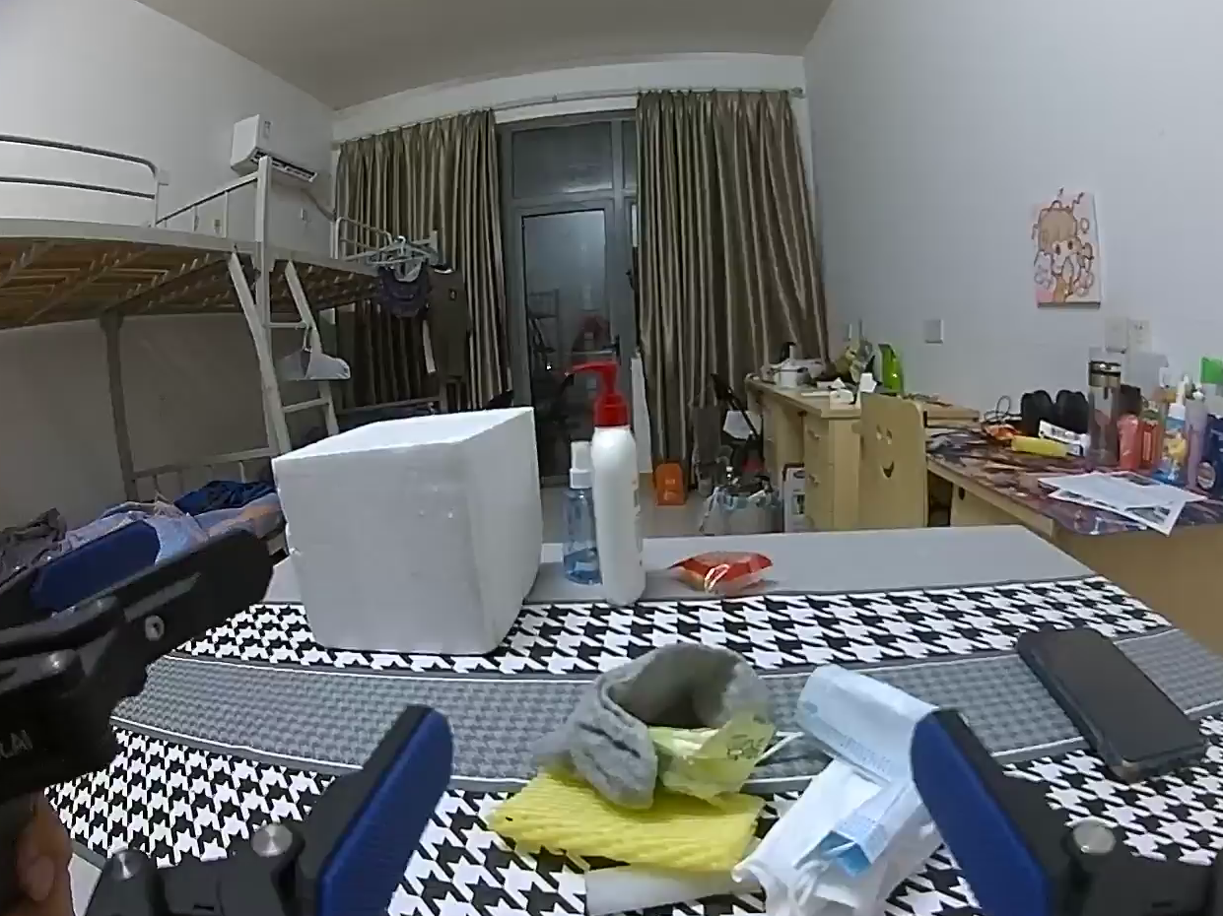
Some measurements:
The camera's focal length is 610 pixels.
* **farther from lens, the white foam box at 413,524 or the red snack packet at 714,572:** The red snack packet
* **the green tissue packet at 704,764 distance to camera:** 10 inches
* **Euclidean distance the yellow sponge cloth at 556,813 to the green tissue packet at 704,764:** 3 inches
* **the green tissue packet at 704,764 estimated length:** 2 inches
